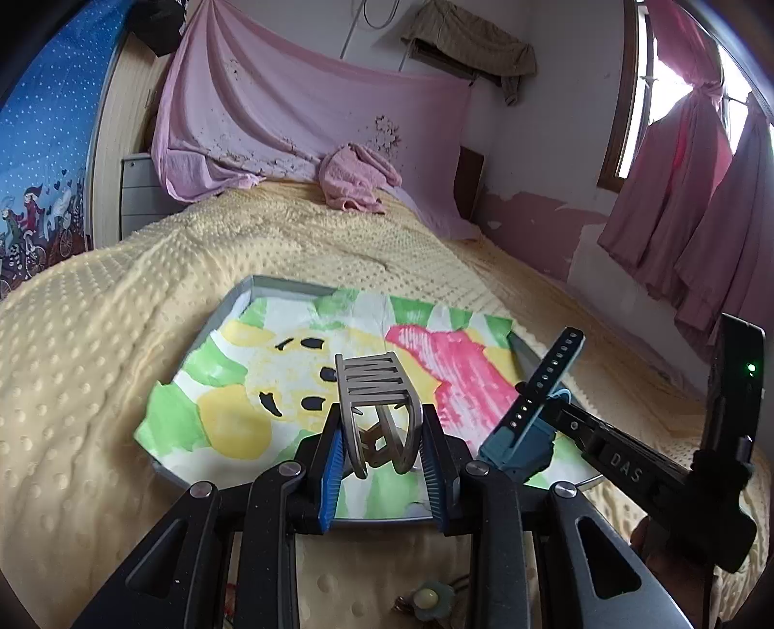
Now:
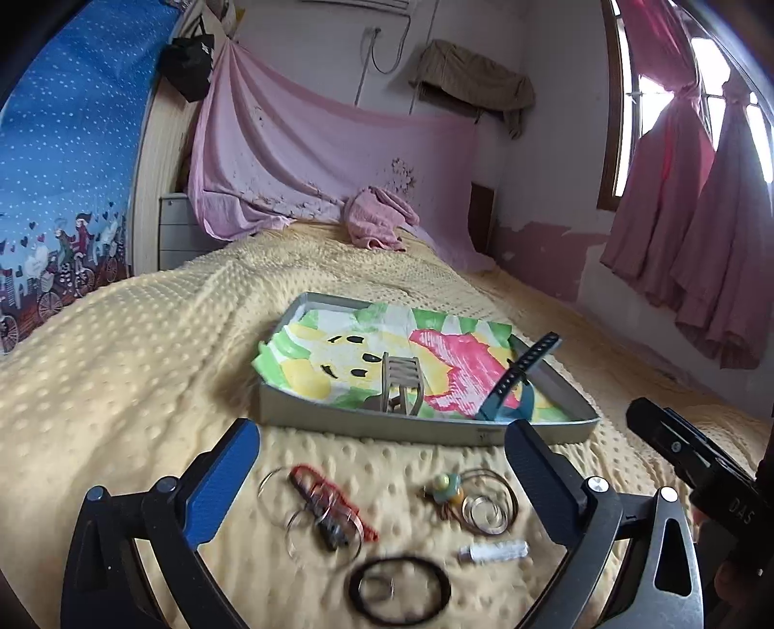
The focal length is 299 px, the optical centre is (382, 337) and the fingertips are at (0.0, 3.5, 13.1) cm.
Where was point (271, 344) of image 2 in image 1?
[179, 375]
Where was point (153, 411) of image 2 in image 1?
[45, 488]
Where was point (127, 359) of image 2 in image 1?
[24, 398]
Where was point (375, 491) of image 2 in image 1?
[334, 616]
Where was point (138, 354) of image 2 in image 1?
[35, 388]
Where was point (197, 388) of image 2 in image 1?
[92, 446]
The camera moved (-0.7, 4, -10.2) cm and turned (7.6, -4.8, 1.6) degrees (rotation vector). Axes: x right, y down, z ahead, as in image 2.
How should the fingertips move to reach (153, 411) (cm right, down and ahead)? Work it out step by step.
Match in image 1: (45, 488)
Lens distortion: too large to triangulate
Depth by eye ≈ 16.5 cm
Right of the camera ≈ -16.7 cm
Down from the camera ≈ 5.4 cm
Offset = (right, down, depth) - fingertips = (-16.7, 5.4, 16.5) - (0.0, 3.5, 13.1) = (-16.7, 1.9, 3.4) cm
Between the fingers? no
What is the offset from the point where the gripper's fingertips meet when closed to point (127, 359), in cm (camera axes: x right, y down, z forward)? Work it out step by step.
Match in image 1: (24, 398)
Lens distortion: too large to triangulate
Depth by eye ≈ 19.5 cm
Right of the camera ≈ -22.9 cm
Down from the camera ≈ 2.0 cm
Offset = (right, down, depth) - fingertips = (-22.9, 2.0, 19.5) - (0.0, 3.5, 13.1) = (-22.9, -1.5, 6.4) cm
Between the fingers? no
